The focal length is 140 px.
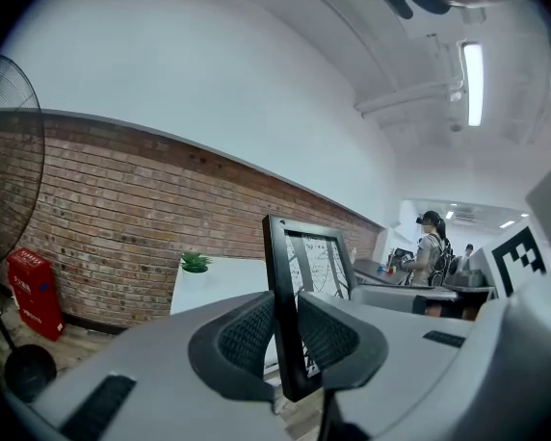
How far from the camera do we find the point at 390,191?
2325 millimetres

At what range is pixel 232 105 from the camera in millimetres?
787

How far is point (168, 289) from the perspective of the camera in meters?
0.852

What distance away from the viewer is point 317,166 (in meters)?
1.236

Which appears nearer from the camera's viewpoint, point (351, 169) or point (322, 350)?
point (322, 350)

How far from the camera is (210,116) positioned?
2.417 ft

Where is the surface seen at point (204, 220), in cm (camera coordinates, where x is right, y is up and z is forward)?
(-48.2, -0.4, 94.8)

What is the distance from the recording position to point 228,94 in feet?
2.488

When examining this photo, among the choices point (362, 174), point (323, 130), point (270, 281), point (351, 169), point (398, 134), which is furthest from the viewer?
point (398, 134)

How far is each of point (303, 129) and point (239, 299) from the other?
1.333m

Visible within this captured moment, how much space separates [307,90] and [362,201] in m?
1.467

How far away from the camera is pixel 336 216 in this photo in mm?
1688

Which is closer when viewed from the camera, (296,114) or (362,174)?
(296,114)

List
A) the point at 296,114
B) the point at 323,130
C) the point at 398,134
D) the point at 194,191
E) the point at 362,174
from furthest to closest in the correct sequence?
1. the point at 398,134
2. the point at 362,174
3. the point at 323,130
4. the point at 296,114
5. the point at 194,191

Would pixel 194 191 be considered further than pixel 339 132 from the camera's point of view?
No

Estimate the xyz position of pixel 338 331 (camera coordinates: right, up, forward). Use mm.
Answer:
(33, -59, 62)

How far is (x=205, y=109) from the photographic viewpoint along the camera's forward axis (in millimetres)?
712

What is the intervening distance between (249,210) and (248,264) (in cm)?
40.0

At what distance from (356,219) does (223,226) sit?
182.8cm

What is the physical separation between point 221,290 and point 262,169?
796mm

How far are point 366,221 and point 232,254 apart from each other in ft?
6.978

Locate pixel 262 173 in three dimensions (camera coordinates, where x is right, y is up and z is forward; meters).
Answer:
(-0.104, 0.369, 1.121)

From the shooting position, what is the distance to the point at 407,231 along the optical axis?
11.730 feet
